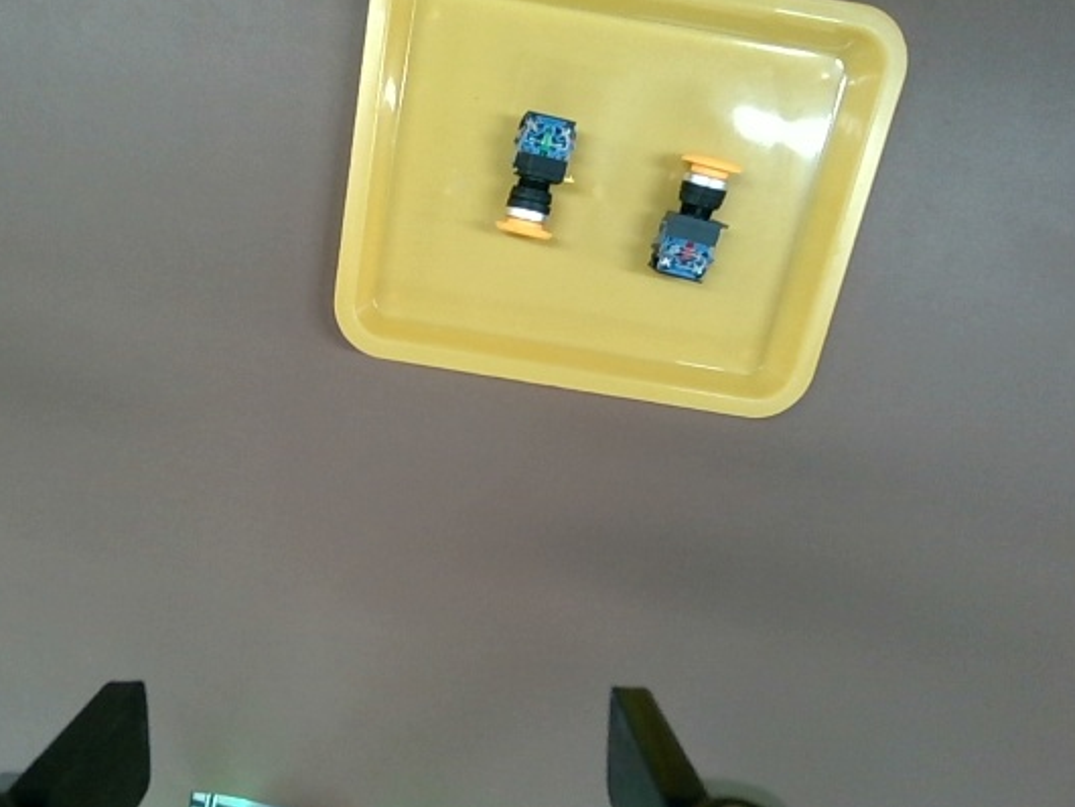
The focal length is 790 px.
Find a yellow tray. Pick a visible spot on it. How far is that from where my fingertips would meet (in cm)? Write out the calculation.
Where the fingertips would meet: pixel (385, 704), depth ≈ 16.4 cm
Yellow tray: pixel (664, 61), depth ≈ 50.8 cm
Ahead = object depth - fingertip depth = 50.8 - 16.4 = 34.4 cm
Right of the fingertips ≈ 15.8 cm
Down from the fingertips ≈ -29.2 cm
Straight-line distance = sqrt(ahead^2 + right^2 + down^2) = sqrt(34.4^2 + 15.8^2 + (-29.2)^2) = 47.8 cm
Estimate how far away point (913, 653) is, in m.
0.628
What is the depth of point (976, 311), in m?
0.546
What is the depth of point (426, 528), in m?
0.611
